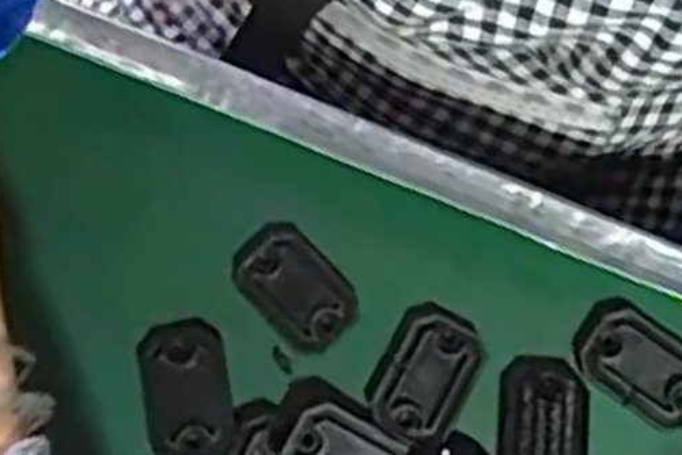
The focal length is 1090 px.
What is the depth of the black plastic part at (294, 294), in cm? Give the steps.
Opposite edges: (247, 239), (340, 334)
Actual size ≈ 4.5 cm
Apparent size = sqrt((340 - 247)^2 + (334 - 239)^2) = 133 px
Depth = focal length * actual size / apparent size = 1090 * 4.5 / 133 = 36.9 cm
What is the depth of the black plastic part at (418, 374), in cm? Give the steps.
Opposite edges: (457, 315), (394, 435)
Actual size ≈ 4.4 cm
Apparent size = sqrt((457 - 394)^2 + (435 - 315)^2) = 136 px
Depth = focal length * actual size / apparent size = 1090 * 4.4 / 136 = 35.3 cm
